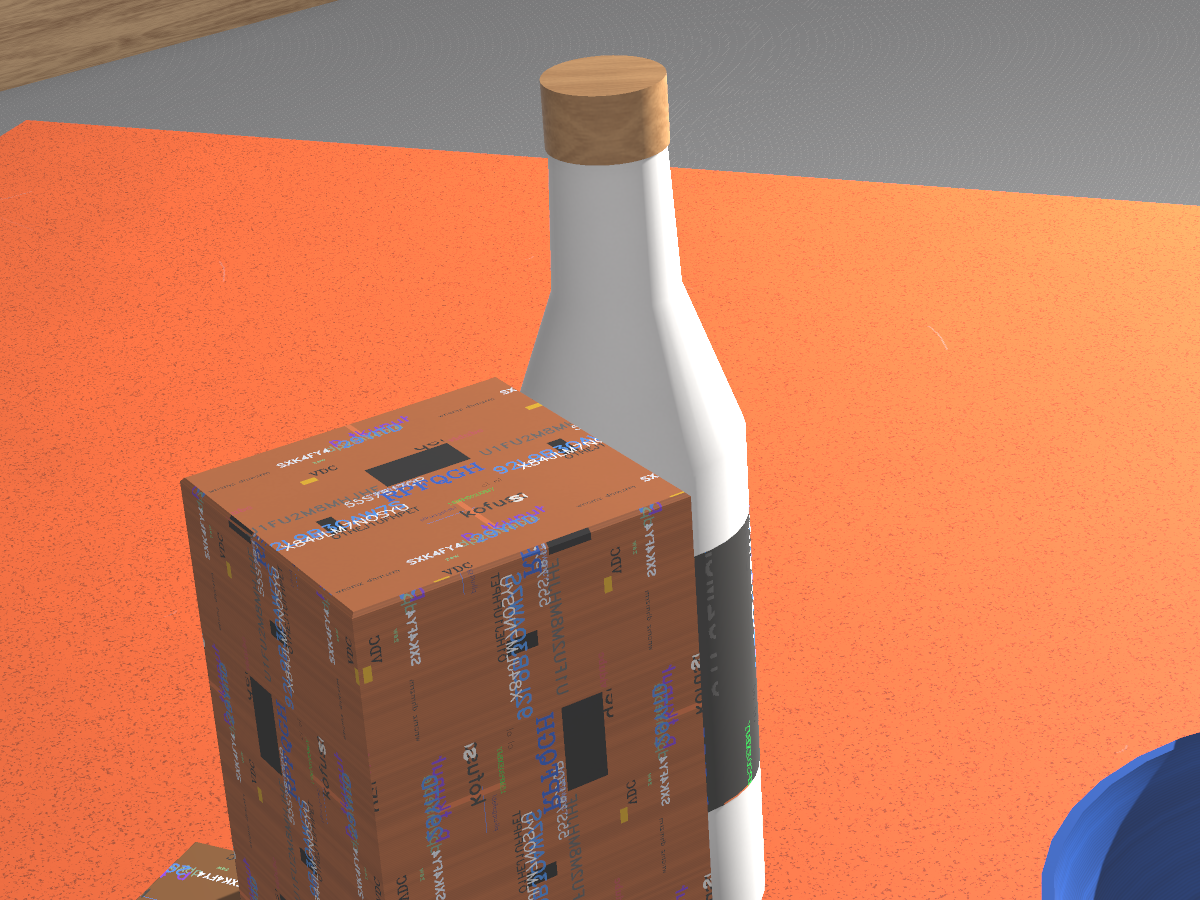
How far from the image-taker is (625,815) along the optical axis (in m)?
0.535

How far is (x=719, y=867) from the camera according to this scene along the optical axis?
0.716 metres

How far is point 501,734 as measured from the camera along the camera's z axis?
1.673 feet

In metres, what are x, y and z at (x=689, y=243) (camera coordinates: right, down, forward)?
(0.038, -0.088, 1.166)

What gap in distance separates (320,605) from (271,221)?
74.5cm

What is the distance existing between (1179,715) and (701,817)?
0.302 meters

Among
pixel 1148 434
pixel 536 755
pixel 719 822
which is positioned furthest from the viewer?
pixel 1148 434

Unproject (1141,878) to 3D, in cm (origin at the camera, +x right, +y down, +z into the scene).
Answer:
(13.6, 10.8, 68.8)

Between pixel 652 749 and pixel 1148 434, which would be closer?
pixel 652 749

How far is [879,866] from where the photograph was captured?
74.9 centimetres

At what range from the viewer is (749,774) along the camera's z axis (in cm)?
71.6

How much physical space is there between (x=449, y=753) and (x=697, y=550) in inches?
7.06

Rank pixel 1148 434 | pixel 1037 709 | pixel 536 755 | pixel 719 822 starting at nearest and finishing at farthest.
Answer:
pixel 536 755, pixel 719 822, pixel 1037 709, pixel 1148 434

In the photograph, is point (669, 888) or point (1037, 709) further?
point (1037, 709)

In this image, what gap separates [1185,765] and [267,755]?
270 millimetres

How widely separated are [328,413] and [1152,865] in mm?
436

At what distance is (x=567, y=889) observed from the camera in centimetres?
53.3

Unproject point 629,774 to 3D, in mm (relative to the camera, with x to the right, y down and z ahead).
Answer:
(6, 63, 532)

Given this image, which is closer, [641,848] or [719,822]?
[641,848]

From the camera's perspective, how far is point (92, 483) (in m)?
0.993

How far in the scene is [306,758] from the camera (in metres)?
0.521

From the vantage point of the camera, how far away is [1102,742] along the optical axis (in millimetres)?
798

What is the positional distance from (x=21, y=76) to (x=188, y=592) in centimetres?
312.3
